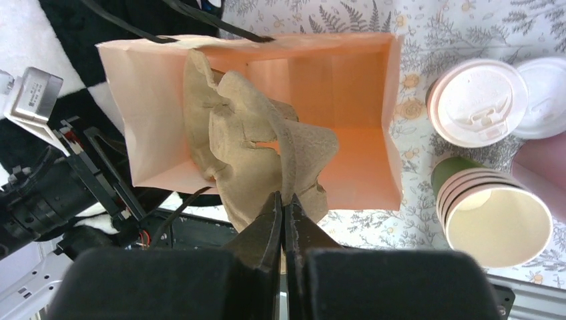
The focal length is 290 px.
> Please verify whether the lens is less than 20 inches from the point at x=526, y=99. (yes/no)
yes
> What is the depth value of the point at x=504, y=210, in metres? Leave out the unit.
0.322
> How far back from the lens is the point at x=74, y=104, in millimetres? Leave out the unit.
372
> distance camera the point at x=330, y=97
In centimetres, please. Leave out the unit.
38.7
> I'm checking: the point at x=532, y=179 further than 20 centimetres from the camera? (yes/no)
yes
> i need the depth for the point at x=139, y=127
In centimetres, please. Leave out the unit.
23.3
